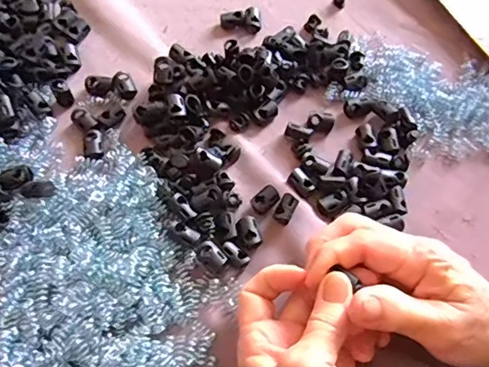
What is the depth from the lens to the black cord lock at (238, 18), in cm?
40.7
